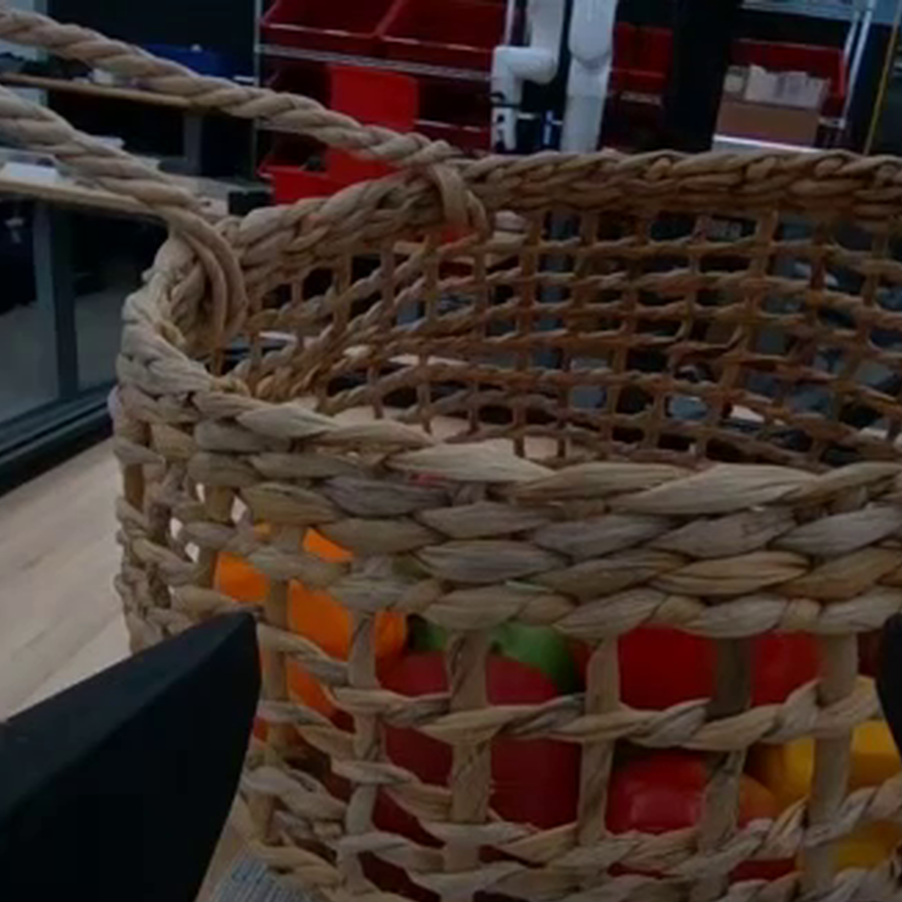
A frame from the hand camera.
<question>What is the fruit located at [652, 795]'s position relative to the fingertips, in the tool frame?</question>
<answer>Go 1.9 cm right, 5.8 cm down and 4.9 cm forward.</answer>
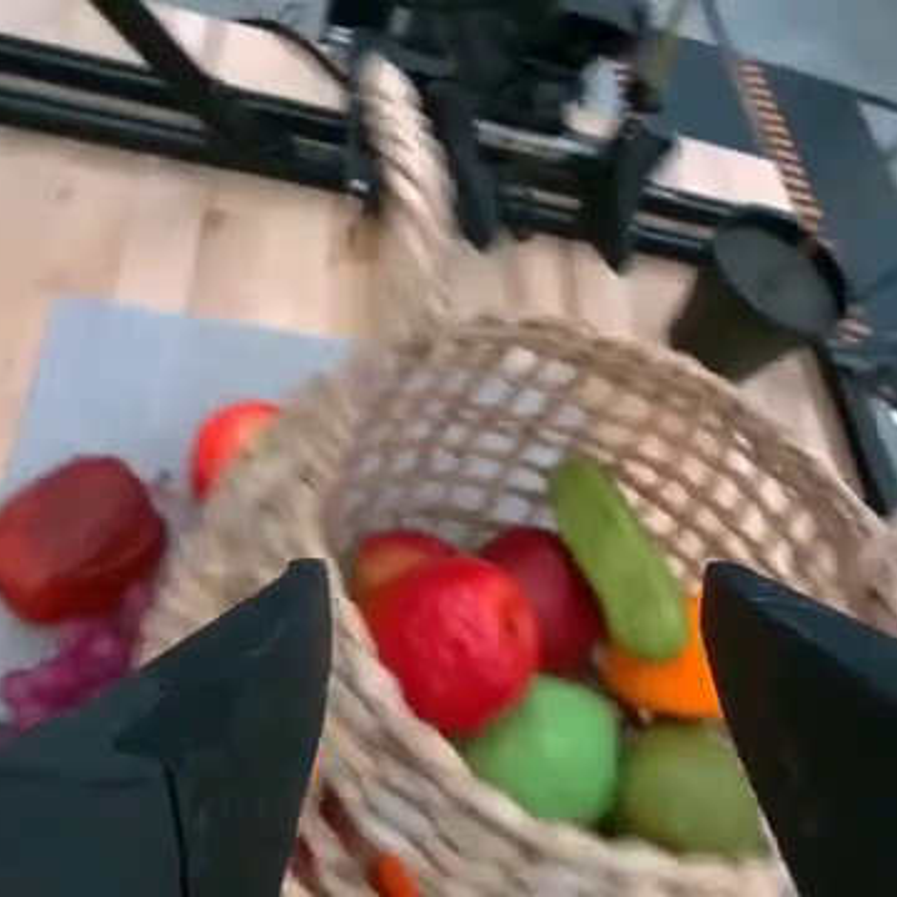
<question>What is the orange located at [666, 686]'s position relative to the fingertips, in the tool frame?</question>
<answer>Go 9.4 cm right, 19.2 cm down and 23.6 cm forward.</answer>
